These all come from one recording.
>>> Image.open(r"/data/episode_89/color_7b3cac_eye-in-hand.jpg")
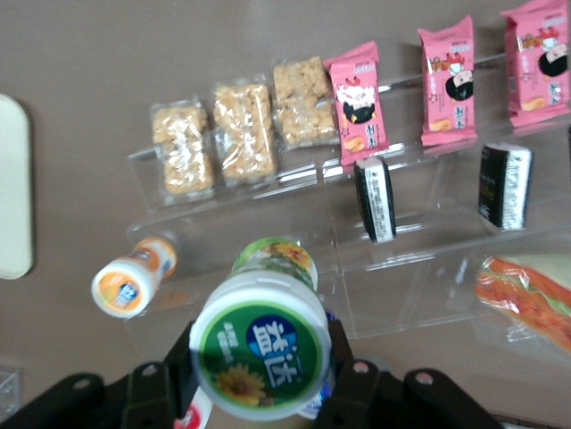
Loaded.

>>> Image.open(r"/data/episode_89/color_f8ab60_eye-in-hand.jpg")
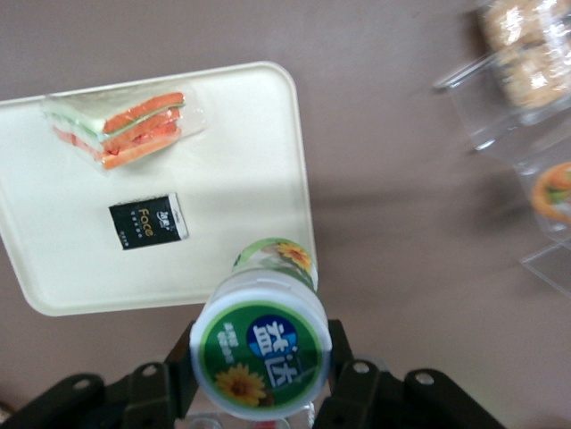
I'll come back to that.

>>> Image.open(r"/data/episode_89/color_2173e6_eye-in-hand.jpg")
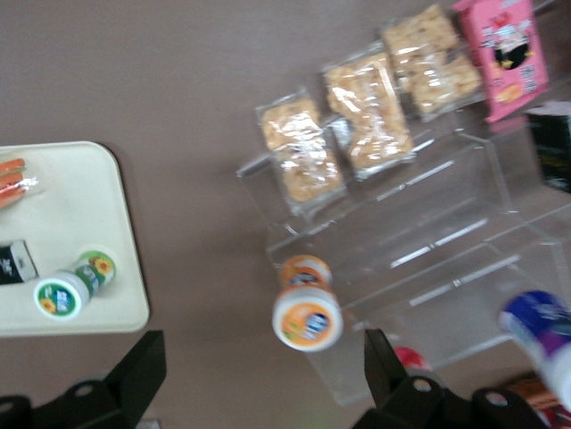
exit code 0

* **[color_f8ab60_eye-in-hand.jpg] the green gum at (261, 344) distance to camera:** 12.9 cm
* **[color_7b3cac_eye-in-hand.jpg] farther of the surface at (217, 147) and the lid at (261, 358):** the surface at (217, 147)
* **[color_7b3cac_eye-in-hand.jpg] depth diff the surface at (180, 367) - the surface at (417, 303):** -38.2 cm
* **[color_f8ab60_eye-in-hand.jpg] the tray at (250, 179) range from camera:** 39.3 cm
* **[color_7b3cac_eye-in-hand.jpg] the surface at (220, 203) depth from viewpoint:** 46.0 cm
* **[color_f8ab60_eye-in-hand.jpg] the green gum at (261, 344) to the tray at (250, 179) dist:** 28.0 cm
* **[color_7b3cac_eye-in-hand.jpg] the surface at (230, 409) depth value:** 13.1 cm
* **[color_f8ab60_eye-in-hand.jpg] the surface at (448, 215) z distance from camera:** 39.6 cm
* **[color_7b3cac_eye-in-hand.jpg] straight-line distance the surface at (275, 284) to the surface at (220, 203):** 34.4 cm
